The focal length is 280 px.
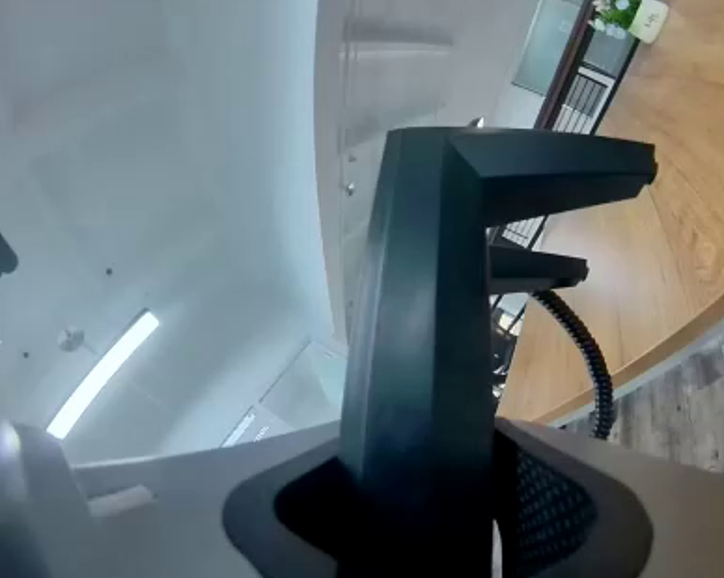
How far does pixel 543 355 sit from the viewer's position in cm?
47.3

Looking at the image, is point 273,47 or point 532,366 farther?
point 273,47

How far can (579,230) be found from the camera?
55.3cm

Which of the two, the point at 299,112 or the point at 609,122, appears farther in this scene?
the point at 299,112

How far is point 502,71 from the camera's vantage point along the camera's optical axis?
190.42 inches

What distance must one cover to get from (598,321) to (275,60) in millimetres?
2070

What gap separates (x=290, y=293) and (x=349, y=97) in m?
2.855

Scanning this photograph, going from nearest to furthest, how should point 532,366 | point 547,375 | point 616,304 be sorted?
1. point 616,304
2. point 547,375
3. point 532,366

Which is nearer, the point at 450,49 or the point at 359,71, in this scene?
the point at 359,71

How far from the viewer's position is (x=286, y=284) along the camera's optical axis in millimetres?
3388

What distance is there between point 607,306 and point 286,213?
2.445 m

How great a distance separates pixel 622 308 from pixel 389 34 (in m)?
5.042

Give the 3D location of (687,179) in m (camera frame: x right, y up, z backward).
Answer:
(0.380, 0.136, -0.181)

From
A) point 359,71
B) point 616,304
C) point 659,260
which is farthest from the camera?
point 359,71

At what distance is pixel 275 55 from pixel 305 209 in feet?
3.644

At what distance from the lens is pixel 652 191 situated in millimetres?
261

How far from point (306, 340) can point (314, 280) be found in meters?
1.132

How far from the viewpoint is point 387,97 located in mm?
4283

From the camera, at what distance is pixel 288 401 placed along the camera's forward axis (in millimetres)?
3443

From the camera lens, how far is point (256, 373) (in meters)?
3.268

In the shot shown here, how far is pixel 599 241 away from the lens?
40.7 cm

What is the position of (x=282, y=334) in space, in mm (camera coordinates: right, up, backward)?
(-982, -556, -3531)

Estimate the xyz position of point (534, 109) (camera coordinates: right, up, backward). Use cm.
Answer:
(381.7, 432.0, -505.7)
